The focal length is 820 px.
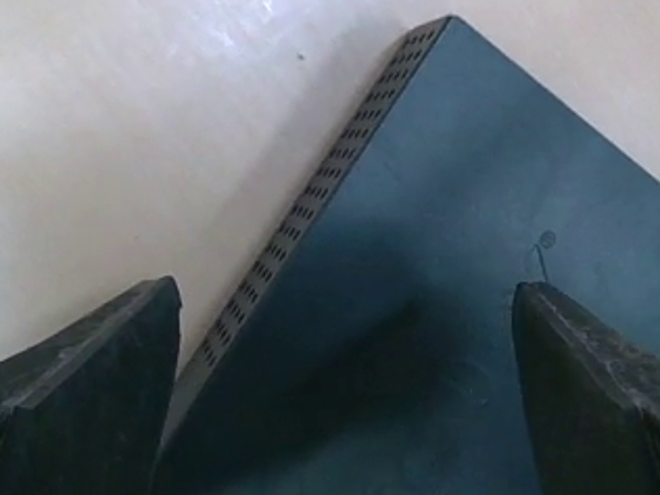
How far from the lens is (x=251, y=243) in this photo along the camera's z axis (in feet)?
0.599

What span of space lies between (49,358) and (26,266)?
0.070m

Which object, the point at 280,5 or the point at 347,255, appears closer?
the point at 347,255

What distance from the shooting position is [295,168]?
18.3 cm

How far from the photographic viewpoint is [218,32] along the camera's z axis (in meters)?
0.174

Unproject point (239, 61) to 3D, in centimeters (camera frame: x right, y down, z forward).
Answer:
(-1.9, -4.0, 17.6)

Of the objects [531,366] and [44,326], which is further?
[44,326]

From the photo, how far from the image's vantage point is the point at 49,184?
17.0 centimetres

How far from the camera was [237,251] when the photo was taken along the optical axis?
7.16 inches

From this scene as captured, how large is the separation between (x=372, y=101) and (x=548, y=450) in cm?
8.2

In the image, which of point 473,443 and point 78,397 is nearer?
point 78,397

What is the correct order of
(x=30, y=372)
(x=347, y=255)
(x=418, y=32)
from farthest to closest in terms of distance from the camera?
1. (x=418, y=32)
2. (x=347, y=255)
3. (x=30, y=372)

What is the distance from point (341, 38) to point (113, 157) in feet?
0.183

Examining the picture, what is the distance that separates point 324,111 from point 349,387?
0.062m

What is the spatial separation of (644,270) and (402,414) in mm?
60

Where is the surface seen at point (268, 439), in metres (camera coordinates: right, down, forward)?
(-0.011, 0.036, 0.156)

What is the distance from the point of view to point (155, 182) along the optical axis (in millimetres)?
175

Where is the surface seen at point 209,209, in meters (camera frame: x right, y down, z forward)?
(-0.026, -0.008, 0.179)

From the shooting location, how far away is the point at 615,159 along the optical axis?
16.6cm

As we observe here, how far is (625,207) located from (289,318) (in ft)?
0.243

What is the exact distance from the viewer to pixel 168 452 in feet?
0.497

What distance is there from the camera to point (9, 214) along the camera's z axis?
0.168m

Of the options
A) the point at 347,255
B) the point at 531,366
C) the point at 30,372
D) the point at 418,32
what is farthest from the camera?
the point at 418,32
